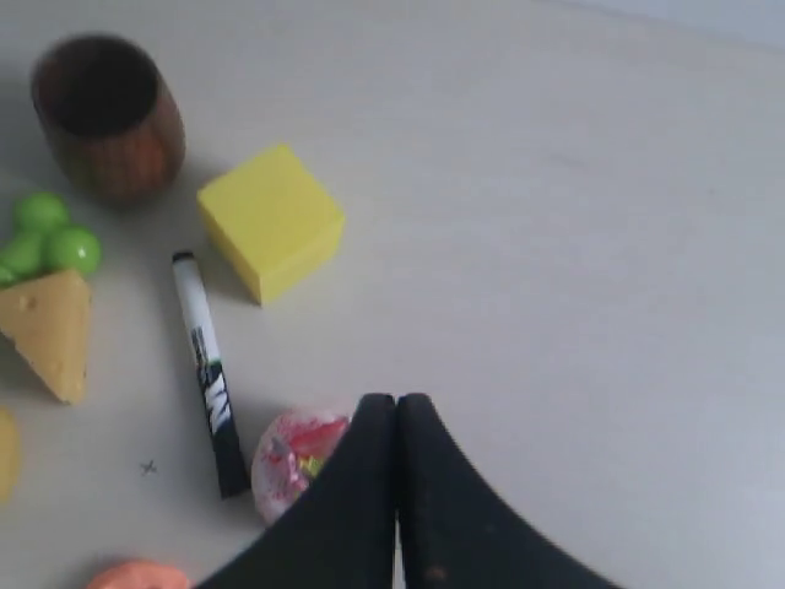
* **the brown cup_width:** 0.069 metres
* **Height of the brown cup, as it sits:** 0.076 metres
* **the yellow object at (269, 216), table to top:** 0.058 metres
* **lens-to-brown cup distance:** 0.372 metres
